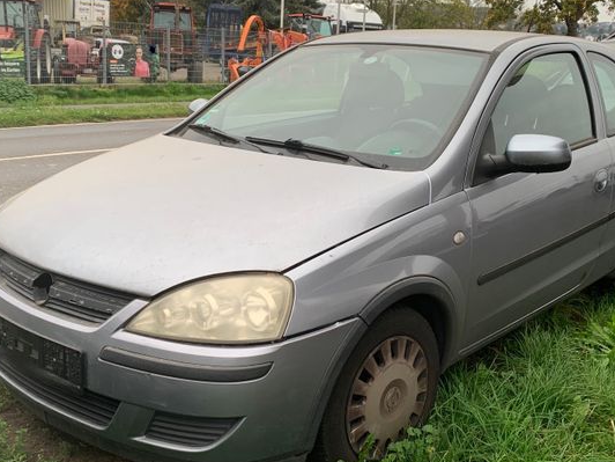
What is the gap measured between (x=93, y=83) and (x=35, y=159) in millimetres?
11686

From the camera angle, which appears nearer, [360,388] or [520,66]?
[360,388]

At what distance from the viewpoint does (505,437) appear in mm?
2807

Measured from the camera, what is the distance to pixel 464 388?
10.3ft

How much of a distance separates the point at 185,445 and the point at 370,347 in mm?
678

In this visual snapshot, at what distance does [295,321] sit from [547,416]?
4.50 ft

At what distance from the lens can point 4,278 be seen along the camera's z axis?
8.51 ft

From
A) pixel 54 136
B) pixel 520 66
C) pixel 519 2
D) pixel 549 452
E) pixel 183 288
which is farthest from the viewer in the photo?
pixel 519 2

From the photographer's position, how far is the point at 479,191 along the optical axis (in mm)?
2976

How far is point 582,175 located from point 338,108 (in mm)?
1248

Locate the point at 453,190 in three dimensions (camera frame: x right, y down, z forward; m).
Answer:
(0.57, -0.16, 2.87)

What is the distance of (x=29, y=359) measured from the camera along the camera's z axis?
242 centimetres

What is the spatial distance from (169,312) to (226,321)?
17 cm

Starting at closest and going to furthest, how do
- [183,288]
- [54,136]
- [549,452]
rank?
[183,288], [549,452], [54,136]

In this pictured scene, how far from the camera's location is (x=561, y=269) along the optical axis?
3.59m

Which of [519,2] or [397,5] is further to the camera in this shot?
[397,5]

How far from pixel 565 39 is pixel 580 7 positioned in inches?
985

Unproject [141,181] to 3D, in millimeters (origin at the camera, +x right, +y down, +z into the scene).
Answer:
(-647, -193, 2912)

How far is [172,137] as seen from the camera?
3632 millimetres

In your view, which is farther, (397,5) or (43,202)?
(397,5)

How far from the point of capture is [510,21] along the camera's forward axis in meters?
30.4

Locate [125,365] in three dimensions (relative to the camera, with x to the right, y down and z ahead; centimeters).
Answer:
(-54, 40, 220)

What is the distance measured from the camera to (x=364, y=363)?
2.49 m
